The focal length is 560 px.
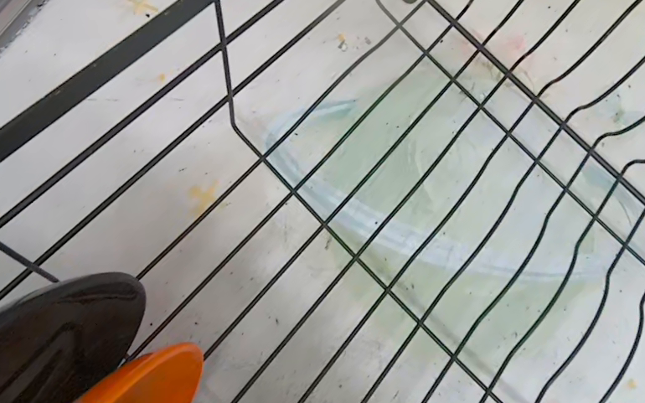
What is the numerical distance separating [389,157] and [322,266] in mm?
81

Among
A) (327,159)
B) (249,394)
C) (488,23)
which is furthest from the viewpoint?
(488,23)

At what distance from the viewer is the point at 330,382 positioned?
13.48 inches

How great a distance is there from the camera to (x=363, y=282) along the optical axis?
35.8 cm

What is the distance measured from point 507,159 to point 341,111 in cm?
12.3

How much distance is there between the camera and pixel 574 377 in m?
0.36

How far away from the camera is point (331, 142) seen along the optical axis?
0.38 metres

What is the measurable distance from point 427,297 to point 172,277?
0.500 feet

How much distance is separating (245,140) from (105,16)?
0.12 meters

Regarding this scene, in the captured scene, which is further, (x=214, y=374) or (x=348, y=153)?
(x=348, y=153)

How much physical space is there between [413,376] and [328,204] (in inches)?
4.31

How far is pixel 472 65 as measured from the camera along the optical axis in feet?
1.35

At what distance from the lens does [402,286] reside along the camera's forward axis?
0.36 meters

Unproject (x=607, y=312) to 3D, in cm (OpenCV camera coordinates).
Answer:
(19.4, 7.0, 37.3)

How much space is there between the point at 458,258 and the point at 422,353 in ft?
0.20

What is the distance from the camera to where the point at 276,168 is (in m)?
0.36

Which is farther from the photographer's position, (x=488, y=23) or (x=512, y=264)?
(x=488, y=23)

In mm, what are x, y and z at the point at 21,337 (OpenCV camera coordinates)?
(-101, 41, 216)

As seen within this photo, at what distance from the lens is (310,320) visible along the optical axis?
0.35 meters

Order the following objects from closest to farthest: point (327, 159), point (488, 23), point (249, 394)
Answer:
1. point (249, 394)
2. point (327, 159)
3. point (488, 23)

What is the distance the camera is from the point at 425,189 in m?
0.38

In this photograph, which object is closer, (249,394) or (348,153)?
(249,394)

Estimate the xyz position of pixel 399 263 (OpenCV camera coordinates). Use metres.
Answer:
(0.051, 0.035, 0.363)
